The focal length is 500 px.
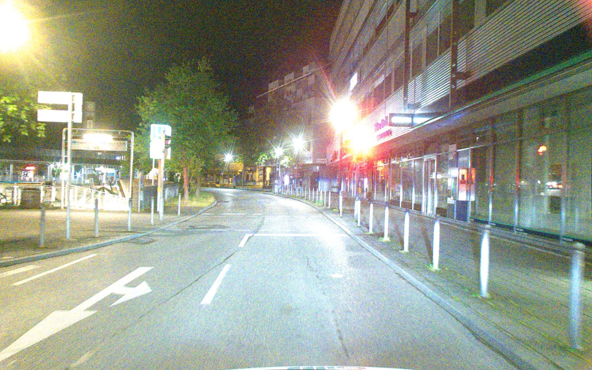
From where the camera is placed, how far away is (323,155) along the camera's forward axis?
61091 millimetres

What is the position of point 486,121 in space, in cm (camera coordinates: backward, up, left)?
(-1566, 181, -584)

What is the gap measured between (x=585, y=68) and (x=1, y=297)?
9601mm

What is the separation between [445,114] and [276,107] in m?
48.4

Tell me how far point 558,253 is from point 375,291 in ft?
19.0

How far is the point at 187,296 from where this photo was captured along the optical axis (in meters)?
6.72

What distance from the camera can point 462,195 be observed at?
17.1m

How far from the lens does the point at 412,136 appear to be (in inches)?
847

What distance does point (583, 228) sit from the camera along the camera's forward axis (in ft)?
38.2

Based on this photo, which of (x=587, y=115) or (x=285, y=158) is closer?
(x=587, y=115)

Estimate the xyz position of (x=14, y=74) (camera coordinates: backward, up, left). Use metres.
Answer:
(-15.40, 3.16, 8.85)

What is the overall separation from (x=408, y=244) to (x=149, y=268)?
593cm

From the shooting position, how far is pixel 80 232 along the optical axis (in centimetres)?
1306

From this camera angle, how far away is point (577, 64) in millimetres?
8440

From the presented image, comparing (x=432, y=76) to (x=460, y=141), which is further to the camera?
(x=460, y=141)

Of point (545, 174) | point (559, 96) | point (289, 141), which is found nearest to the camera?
point (559, 96)

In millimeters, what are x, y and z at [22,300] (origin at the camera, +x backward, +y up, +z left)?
(-6384, -1442, 3574)

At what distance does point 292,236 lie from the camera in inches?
540

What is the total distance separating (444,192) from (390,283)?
12955 mm

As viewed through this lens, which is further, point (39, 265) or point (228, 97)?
point (228, 97)

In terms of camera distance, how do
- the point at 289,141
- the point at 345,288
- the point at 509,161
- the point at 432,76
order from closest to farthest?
the point at 345,288 → the point at 509,161 → the point at 432,76 → the point at 289,141

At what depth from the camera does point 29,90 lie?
14.4 metres

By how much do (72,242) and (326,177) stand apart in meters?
51.0
